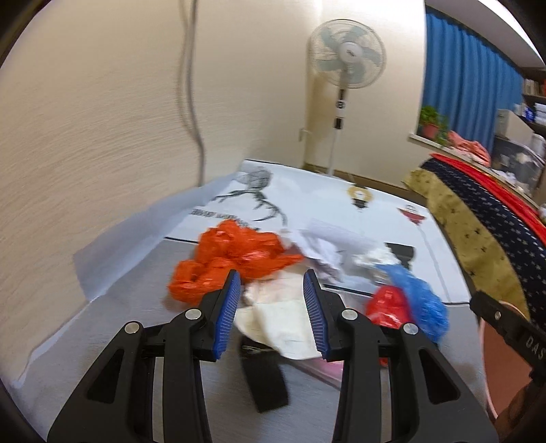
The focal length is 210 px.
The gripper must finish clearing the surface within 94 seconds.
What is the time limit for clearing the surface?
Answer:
The time limit is 94 seconds.
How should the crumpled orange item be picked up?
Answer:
Pinch a fold gently
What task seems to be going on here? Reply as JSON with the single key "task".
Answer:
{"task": "picking up scattered items from a surface"}
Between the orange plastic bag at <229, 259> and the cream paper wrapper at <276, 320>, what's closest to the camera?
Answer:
cream paper wrapper
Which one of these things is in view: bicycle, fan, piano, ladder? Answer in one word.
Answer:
Fan
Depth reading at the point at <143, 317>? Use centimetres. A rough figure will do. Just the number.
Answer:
17
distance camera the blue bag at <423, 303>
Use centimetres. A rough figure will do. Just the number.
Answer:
15
